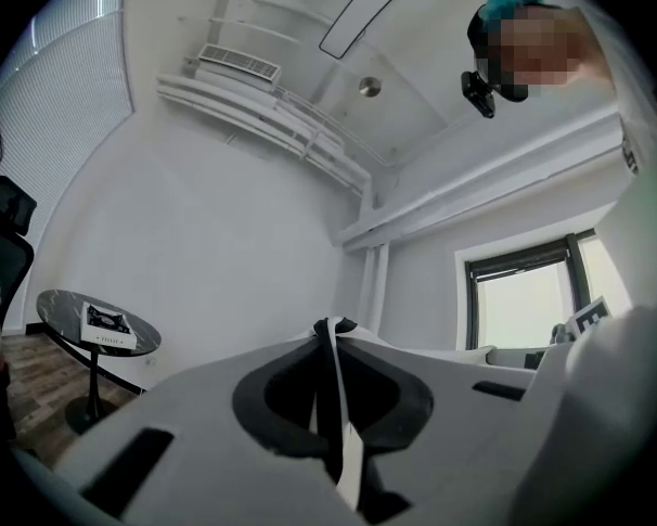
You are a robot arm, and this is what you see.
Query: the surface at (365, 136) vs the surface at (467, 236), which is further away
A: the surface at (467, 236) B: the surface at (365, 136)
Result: B
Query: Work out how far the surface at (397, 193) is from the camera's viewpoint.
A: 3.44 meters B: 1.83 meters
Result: B
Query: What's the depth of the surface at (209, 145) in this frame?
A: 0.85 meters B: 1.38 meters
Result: B
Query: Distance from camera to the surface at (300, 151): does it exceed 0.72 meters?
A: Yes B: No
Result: A
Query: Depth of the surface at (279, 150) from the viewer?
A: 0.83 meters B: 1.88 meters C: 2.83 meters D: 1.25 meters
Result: B
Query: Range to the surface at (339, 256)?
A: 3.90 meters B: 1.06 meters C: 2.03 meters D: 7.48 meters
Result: C
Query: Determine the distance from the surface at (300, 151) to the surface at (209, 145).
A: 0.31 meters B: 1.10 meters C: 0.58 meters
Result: B
